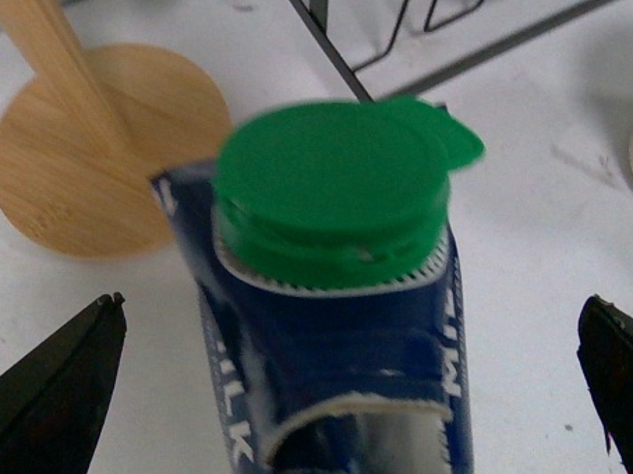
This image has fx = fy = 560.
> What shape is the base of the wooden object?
The wooden base is round and flat, like a disc.
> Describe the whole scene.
A dark blue carton with a green cap and white lettering stands on a white surface, between two dark gripper fingers at the edges of the view. Behind it on the left is a wooden object with a round base and an upright post. Part of a dark metal wire rack shows at the top.
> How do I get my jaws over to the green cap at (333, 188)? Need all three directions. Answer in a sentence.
Move 3mm to the left, 34mm up and 18mm back.
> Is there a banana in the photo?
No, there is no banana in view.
